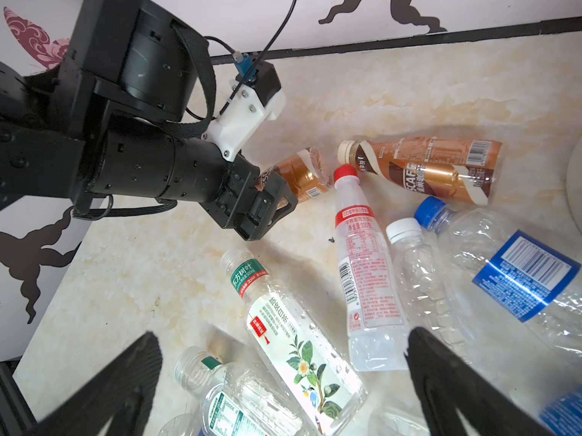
Q: Which horizontal way, in image terms, does the red label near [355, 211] need to be moved to align with the gripper?
Options: right | left
A: left
Q: Straight-line check: does the white red-capped bottle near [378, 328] lie more than 7 centimetres from the fingertips?
Options: No | Yes
A: Yes
Q: Using the white red-capped bottle as the anchor, which vertical direction in the image is the red label? Answer up or down.
Options: up | down
A: up
